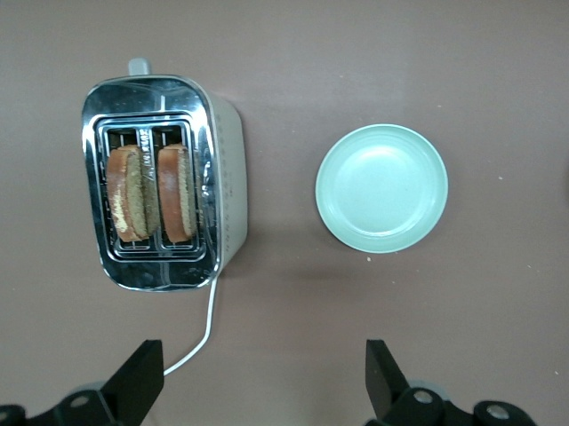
### does the green plate at pixel (x=382, y=181) fall within 57 cm of gripper tips
A: No
B: Yes
B

### Am I supposed to move up or down in my camera frame to point at the toaster at pixel (x=147, y=110)?
A: up
B: down
A

### How far should I advance the hand so its fingertips are level with the toaster at pixel (x=147, y=110)?
A: 22.2 cm
B: 12.6 cm
A

### What's the lateral misalignment of the toaster at pixel (x=147, y=110) relative to the jaws?
A: left 14.2 cm
B: right 14.2 cm
A

